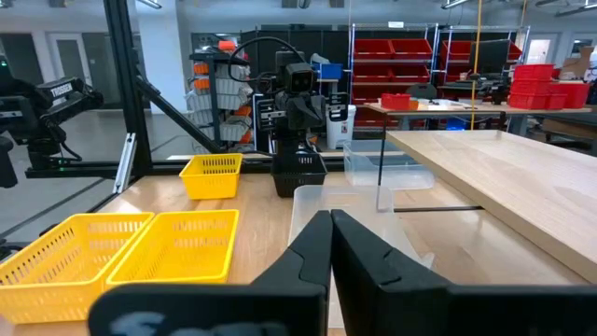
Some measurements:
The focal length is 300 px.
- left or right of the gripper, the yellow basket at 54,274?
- Left.
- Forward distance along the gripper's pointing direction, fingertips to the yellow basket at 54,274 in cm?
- About 19.4 centimeters.
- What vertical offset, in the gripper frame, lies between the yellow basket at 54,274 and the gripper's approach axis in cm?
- Down 18.8 centimeters.
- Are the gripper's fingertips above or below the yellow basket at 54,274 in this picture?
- Above.
